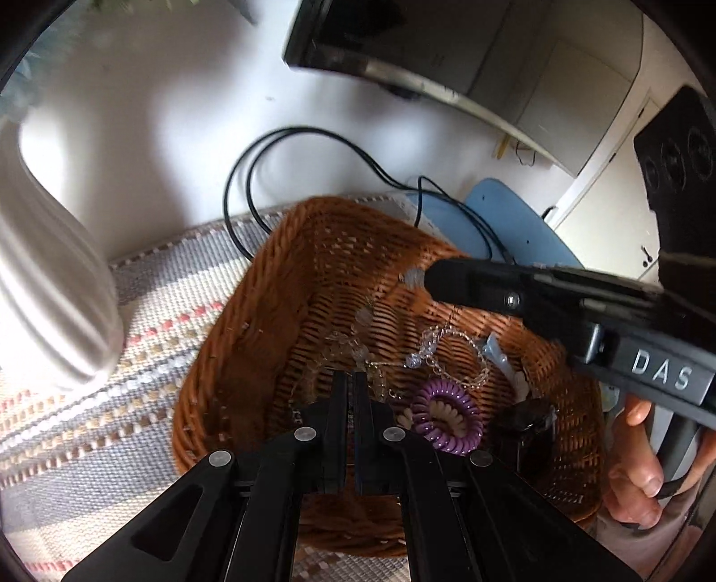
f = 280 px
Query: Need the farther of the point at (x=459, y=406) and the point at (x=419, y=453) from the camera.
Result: the point at (x=459, y=406)
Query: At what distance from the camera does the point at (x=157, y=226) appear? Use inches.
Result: 6.9 in
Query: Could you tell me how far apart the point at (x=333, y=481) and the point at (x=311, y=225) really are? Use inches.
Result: 5.7 in
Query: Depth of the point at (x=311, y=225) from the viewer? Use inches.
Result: 6.7 in
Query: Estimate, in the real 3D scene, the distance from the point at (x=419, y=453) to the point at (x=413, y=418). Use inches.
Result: 3.0 in
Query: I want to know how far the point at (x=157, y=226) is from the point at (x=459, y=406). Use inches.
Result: 10.2 in
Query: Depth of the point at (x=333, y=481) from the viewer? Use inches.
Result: 2.6 in
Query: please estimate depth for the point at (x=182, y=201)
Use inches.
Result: 7.0 in
